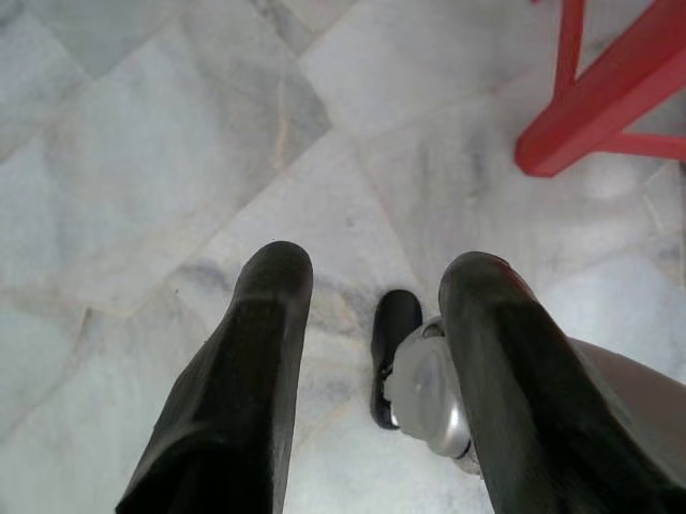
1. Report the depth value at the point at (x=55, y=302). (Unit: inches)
26.2 inches
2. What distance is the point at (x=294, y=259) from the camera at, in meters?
0.099 meters
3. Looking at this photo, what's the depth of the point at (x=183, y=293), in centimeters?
66.1 centimeters
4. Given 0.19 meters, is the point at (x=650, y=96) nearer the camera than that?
nope
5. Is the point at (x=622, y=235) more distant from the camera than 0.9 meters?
nope
